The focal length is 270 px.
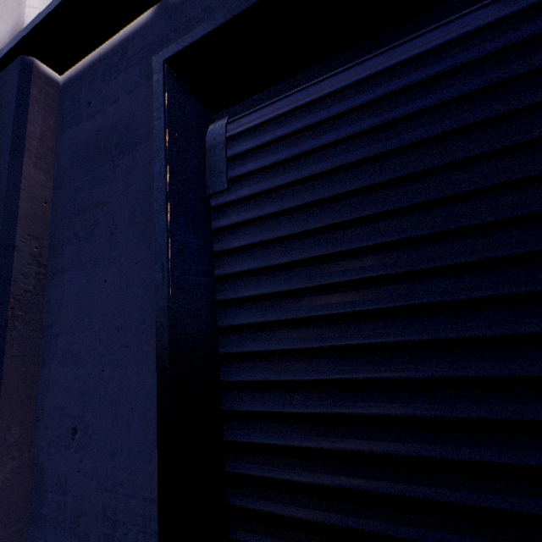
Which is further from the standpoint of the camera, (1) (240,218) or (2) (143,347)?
(1) (240,218)

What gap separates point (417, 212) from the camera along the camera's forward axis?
111 cm

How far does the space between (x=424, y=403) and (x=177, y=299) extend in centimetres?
107

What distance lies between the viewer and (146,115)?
148cm

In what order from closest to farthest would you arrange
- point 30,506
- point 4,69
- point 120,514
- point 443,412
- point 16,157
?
point 443,412, point 120,514, point 30,506, point 16,157, point 4,69

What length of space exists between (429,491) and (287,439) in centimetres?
54

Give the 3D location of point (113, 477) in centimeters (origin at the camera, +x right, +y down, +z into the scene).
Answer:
(-70, 92, 120)

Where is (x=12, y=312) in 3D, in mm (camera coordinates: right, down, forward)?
(-1416, 229, 1483)

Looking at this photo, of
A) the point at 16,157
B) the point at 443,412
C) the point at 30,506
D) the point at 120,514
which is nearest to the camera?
the point at 443,412

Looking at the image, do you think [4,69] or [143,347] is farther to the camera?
[4,69]

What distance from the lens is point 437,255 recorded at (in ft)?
3.48

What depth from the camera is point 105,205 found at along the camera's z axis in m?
1.52

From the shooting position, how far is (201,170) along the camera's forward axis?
1.56 meters

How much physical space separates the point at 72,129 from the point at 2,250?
883mm

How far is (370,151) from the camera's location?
4.04ft

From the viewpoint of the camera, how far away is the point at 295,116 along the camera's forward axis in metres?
1.42

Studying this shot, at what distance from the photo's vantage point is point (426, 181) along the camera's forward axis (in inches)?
43.9

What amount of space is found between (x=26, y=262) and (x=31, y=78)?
4.09 ft

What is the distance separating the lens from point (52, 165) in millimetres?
1808

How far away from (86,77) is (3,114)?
58 cm

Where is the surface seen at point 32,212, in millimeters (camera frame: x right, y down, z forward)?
(-1455, -359, 1654)

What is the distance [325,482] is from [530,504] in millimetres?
658

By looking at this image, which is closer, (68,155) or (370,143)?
(370,143)
